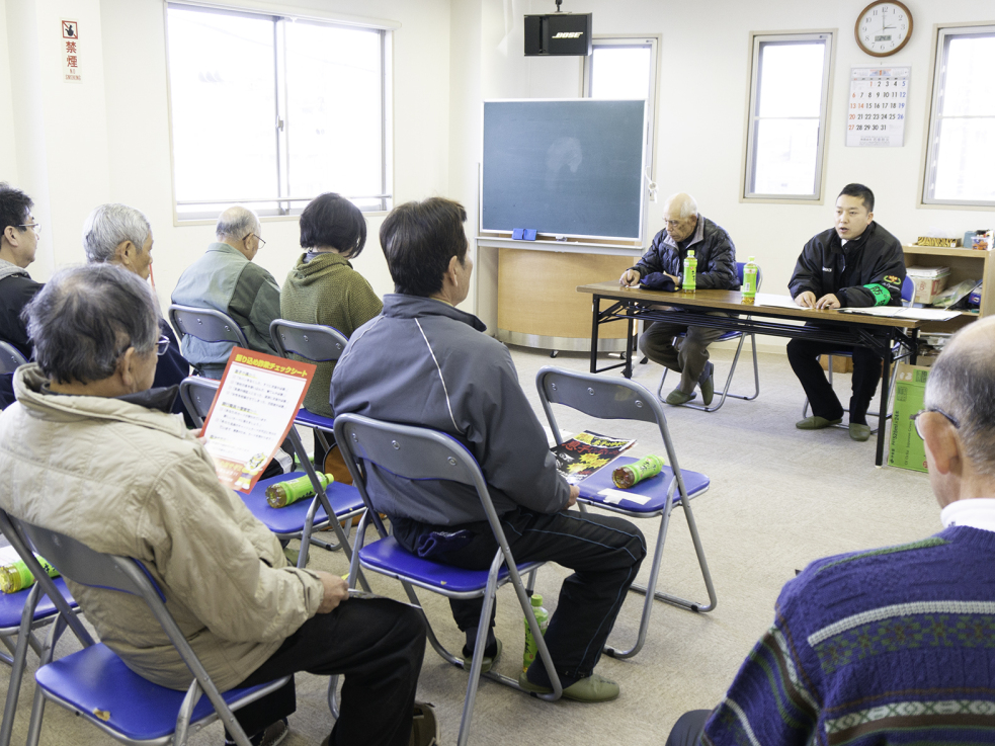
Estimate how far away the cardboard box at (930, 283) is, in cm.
615.2
